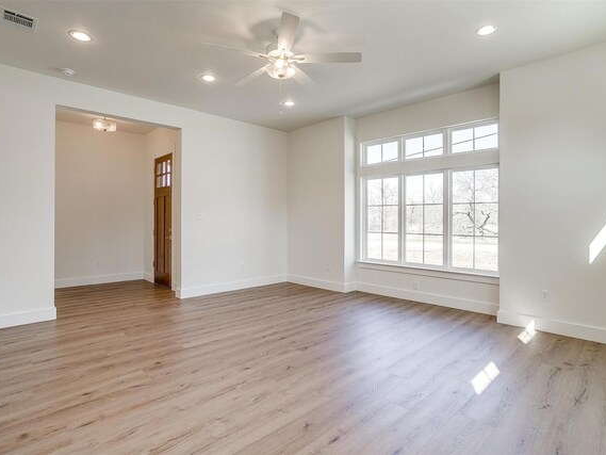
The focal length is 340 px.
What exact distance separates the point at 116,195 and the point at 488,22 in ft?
22.7

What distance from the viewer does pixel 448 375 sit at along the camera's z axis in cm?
272

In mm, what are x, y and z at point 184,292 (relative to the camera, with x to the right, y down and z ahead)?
(-1884, 1039, 5449)

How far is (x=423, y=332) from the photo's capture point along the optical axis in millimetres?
3728

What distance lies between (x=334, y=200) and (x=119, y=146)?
15.1 ft

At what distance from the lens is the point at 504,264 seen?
4.02 meters

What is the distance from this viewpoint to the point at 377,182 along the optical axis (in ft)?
19.1

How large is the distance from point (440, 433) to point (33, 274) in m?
4.67

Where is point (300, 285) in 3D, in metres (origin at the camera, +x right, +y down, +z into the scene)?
(-0.03, 1.12, 6.54)

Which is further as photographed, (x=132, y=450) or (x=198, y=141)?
(x=198, y=141)

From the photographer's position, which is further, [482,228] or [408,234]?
[408,234]

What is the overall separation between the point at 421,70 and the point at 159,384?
417 centimetres

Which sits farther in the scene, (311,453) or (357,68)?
(357,68)

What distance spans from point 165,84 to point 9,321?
3387 millimetres

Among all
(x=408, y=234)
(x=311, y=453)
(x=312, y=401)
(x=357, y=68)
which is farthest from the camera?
(x=408, y=234)

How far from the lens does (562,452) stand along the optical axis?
1.82 m

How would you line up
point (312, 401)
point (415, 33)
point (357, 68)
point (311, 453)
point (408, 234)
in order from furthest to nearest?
point (408, 234) > point (357, 68) > point (415, 33) > point (312, 401) > point (311, 453)

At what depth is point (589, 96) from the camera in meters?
3.44

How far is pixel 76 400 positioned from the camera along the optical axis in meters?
2.41

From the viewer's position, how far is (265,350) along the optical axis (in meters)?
3.30

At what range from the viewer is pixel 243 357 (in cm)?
313

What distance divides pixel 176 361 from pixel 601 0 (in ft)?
15.3

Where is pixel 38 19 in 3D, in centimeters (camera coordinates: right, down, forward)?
(-233, -183, 305)
